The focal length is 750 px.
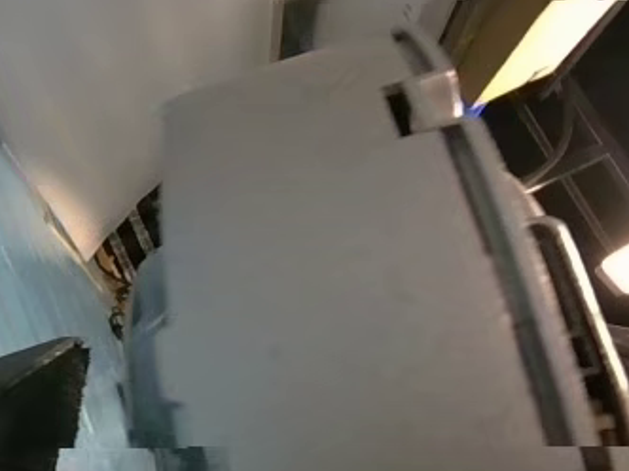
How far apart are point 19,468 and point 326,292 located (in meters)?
0.041

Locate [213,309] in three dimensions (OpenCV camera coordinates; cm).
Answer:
(-1.0, 0.8, 7.6)

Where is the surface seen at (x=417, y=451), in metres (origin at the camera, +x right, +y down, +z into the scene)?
(0.009, 0.020, 0.068)

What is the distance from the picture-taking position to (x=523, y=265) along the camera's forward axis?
7.4 centimetres

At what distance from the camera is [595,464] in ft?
0.231

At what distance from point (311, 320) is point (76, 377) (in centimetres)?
4.8

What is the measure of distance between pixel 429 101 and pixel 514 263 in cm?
2.0

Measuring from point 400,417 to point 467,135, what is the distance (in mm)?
31

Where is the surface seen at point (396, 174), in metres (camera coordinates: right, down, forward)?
(0.009, -0.006, 0.080)

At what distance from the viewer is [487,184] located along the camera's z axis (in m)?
0.079

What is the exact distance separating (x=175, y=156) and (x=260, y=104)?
1.2 cm

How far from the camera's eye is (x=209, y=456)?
0.228 ft

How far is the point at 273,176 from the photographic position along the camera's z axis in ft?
0.272

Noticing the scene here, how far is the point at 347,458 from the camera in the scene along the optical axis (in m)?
0.068

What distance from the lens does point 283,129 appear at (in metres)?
0.085

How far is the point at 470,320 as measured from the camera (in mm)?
73

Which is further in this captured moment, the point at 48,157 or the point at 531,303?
the point at 48,157

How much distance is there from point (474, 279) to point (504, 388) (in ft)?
0.036

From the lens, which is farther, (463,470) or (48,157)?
(48,157)

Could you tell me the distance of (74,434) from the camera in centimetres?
10.5

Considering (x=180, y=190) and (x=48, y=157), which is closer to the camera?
(x=180, y=190)
